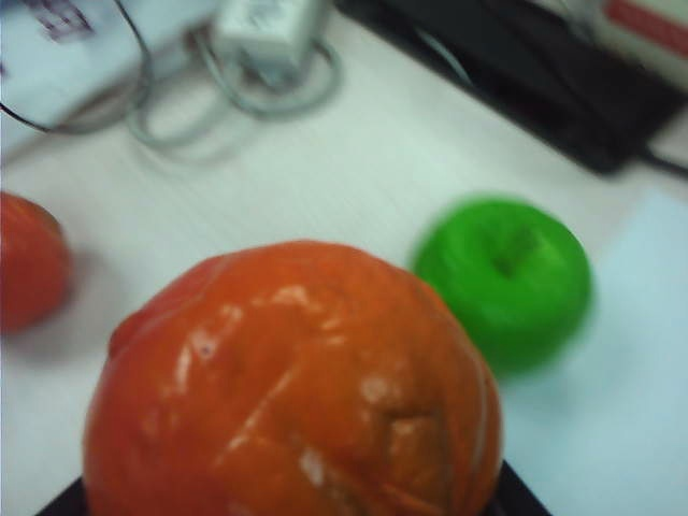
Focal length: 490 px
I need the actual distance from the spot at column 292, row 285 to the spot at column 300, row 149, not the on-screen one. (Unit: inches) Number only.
10.6
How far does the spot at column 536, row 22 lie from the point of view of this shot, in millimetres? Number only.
372
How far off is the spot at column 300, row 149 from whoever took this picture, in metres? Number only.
0.335
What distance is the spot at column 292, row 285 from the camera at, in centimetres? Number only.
7.9
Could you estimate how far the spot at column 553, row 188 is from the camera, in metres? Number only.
0.302
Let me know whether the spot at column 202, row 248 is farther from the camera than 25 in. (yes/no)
No
